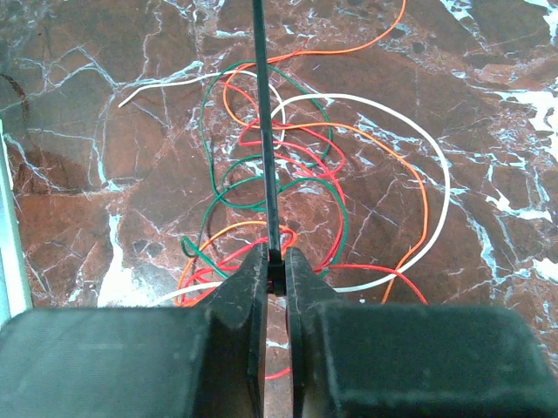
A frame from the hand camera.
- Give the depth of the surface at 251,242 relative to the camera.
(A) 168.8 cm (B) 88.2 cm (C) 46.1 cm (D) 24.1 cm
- (D)
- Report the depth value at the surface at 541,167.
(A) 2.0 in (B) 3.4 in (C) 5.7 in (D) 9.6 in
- (D)
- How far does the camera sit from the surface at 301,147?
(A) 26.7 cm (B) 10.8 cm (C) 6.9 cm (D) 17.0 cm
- (A)
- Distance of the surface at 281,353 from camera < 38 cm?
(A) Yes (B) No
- (A)
